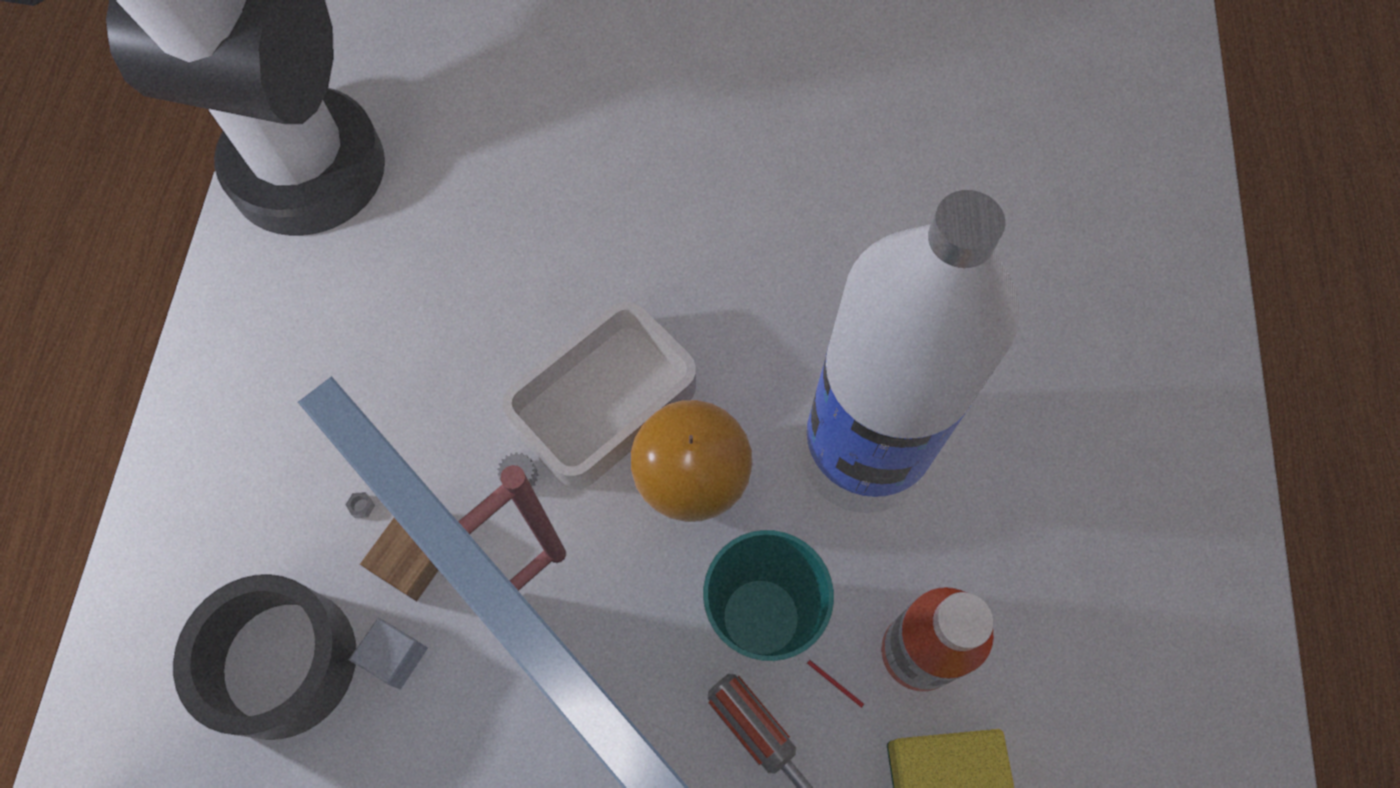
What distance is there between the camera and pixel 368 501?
0.697m

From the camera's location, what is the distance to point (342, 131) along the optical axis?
782mm

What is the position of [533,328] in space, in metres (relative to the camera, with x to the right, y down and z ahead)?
(-0.126, -0.049, 0.756)

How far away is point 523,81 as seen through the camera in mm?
844

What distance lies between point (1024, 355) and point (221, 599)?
57.8 cm

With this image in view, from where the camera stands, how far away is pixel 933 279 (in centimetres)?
45.2

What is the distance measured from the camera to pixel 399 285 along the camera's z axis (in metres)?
0.770

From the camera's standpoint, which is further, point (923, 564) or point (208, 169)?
point (208, 169)

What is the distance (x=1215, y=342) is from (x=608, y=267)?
462 millimetres

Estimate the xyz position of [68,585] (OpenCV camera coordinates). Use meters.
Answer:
(-0.903, 0.274, 1.433)

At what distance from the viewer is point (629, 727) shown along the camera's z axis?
294mm

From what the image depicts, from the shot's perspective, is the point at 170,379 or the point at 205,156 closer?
the point at 170,379

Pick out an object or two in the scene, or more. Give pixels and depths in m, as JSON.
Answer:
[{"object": "screwdriver", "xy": [755, 727], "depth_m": 0.624}]

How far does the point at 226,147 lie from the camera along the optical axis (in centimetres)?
77.7

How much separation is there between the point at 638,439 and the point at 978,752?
0.944ft

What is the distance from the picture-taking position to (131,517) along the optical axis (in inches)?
27.61

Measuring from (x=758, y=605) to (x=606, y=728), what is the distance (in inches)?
15.25

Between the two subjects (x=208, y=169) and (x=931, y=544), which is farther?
(x=208, y=169)
